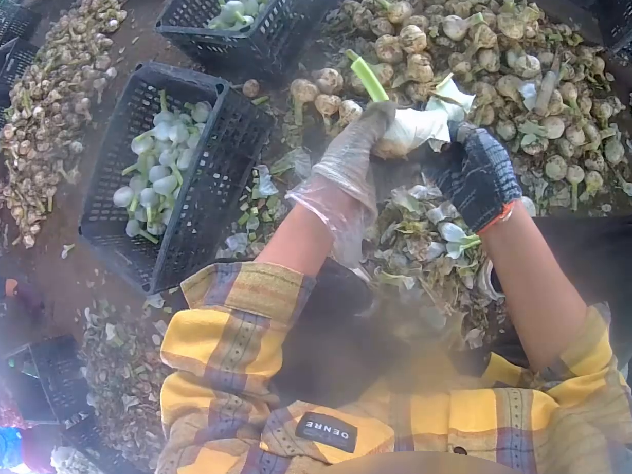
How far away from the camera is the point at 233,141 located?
623mm

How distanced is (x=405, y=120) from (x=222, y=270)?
22.8 cm

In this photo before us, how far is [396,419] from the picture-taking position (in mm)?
231

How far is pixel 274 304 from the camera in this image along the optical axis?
0.906ft

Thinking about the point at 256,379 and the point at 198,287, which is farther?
the point at 198,287

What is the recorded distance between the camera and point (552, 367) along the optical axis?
221mm

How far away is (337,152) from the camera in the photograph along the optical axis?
284 millimetres

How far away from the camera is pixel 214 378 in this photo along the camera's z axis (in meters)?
0.236

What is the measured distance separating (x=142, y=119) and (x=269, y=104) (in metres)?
0.318

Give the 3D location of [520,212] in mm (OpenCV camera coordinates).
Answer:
(185, -25, 245)

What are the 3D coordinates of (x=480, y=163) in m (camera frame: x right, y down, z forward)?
(0.143, -0.066, 0.247)

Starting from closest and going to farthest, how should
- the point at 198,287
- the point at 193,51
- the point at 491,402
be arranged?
the point at 491,402 < the point at 198,287 < the point at 193,51

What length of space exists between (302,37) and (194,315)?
27.41 inches

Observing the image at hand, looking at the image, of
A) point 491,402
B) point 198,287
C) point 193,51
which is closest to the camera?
point 491,402

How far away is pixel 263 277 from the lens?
0.278 metres

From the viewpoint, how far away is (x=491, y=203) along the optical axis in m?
0.250

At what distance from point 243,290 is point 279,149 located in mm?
511

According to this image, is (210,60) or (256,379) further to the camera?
(210,60)

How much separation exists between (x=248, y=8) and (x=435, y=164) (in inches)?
27.65

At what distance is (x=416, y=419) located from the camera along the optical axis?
225 mm

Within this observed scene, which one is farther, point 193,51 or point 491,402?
point 193,51

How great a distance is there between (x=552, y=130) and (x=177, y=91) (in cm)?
91.3

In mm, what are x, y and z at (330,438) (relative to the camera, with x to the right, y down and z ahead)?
(10, 154, 208)
